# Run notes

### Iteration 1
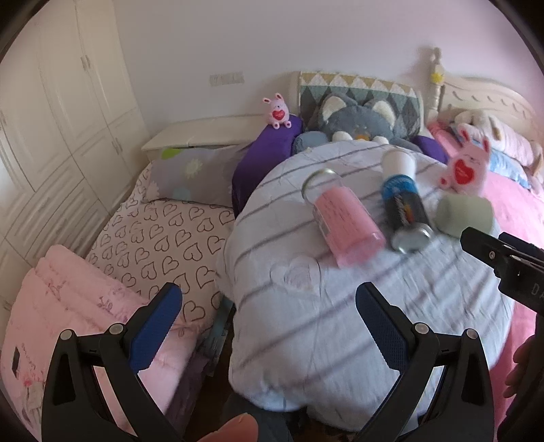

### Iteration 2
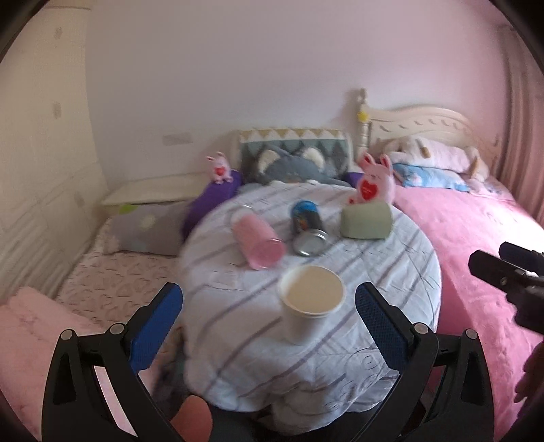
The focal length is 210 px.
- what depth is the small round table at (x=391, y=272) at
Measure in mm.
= 318
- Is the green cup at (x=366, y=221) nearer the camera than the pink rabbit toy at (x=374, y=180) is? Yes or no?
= Yes
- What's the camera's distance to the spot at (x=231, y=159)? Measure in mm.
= 1197
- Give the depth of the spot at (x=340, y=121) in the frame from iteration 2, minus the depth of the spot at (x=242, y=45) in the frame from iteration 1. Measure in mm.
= 287
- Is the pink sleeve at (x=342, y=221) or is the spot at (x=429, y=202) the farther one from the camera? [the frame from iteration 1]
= spot at (x=429, y=202)
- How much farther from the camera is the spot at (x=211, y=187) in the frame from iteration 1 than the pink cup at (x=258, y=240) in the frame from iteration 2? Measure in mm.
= 623
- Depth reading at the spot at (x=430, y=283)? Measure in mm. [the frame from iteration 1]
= 209
